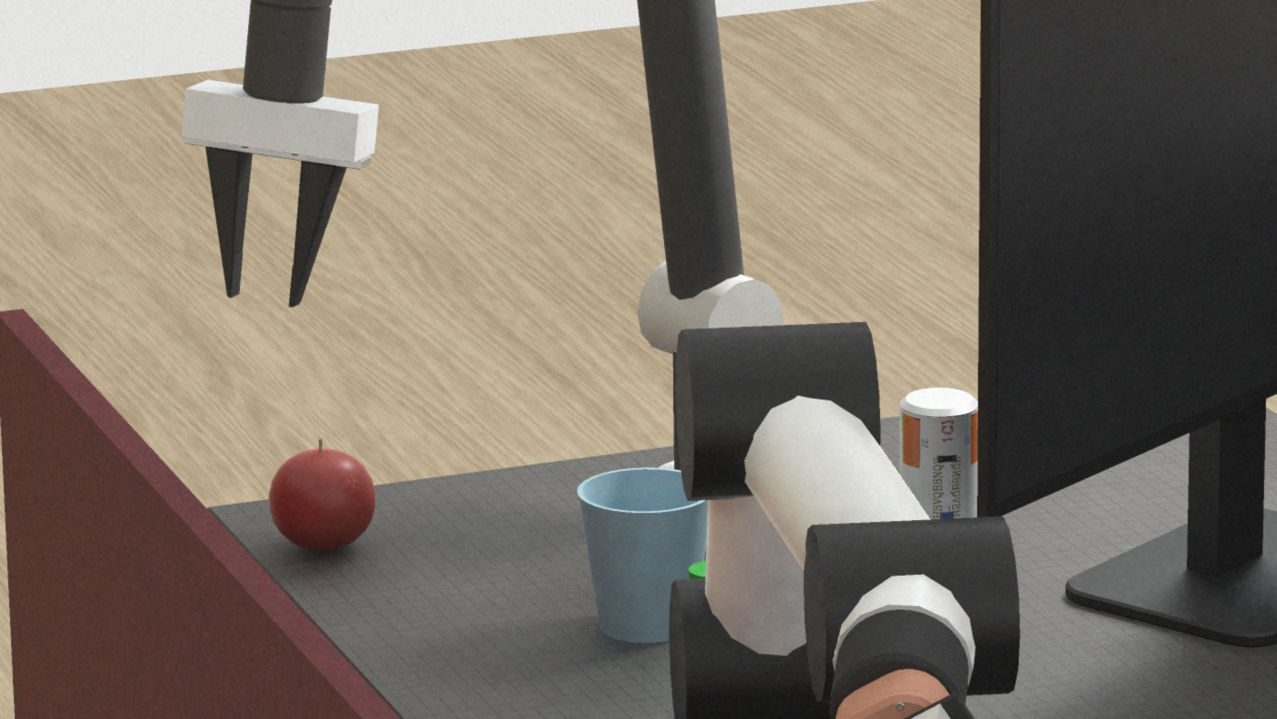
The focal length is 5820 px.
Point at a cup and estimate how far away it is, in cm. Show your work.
Pixel: (639, 547)
Edges: (637, 468), (666, 640)
Apparent size = √((666 - 637)² + (640 - 468)²) = 174 px
Real size ≈ 12.3 cm
Depth = focal length · real size / apparent size = 5820 · 12.3 / 174 = 411.4 cm
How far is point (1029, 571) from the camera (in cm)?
398.9
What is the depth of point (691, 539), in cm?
384.6
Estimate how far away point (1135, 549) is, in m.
3.999
